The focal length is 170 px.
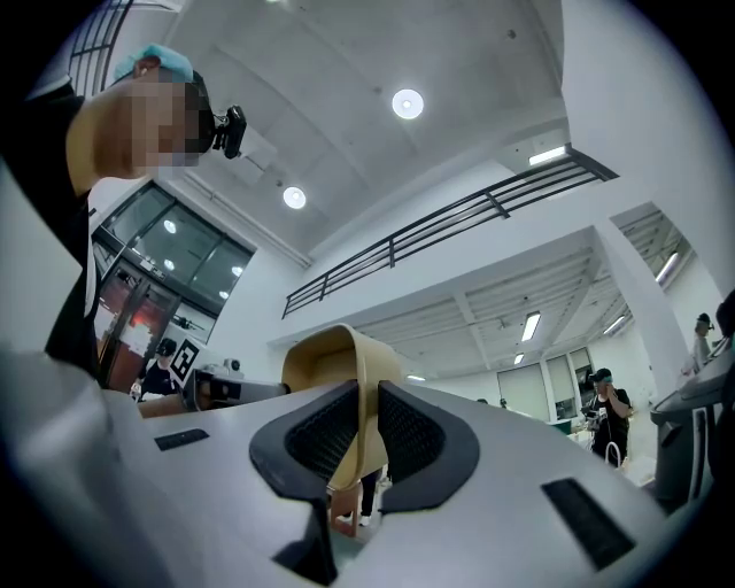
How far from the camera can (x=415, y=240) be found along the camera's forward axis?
2.271 meters

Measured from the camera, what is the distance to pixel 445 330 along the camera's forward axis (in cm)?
288.9

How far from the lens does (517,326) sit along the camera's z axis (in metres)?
2.739

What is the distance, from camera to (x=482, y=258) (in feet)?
4.483

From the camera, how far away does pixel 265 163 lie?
2954mm

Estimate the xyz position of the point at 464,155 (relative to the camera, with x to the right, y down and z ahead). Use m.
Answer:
(1.750, -2.592, 2.430)

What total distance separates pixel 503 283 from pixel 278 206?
516.8cm

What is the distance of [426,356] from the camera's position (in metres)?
4.267

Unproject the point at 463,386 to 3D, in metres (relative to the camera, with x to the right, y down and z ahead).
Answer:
(3.273, 3.117, 5.217)

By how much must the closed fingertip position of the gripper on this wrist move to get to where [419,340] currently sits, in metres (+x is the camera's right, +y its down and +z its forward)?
(1.032, 0.834, 3.278)

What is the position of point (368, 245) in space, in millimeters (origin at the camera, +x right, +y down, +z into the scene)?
(-19, -986, 3241)

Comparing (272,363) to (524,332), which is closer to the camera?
(524,332)

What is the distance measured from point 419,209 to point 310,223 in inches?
121.05

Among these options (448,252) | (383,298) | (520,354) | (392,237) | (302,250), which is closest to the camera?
(448,252)

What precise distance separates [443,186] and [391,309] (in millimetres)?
2553

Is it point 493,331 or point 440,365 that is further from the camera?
point 440,365

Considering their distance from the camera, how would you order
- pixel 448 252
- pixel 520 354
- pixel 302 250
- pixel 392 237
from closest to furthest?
1. pixel 448 252
2. pixel 392 237
3. pixel 520 354
4. pixel 302 250

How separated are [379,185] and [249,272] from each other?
12.356ft

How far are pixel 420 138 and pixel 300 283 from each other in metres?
4.500

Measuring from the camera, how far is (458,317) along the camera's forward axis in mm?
2538

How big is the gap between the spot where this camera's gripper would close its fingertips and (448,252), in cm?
181.9

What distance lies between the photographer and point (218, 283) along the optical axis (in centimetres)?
327.4

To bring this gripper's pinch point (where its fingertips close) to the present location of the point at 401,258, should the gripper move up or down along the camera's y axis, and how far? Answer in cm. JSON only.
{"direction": "up", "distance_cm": 57.3}

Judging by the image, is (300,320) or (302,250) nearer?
(300,320)

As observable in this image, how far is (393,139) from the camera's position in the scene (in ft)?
9.491

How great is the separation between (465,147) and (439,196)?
123.7cm

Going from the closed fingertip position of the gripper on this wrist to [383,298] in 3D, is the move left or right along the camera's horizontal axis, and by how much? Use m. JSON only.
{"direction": "right", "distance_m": 0.163}
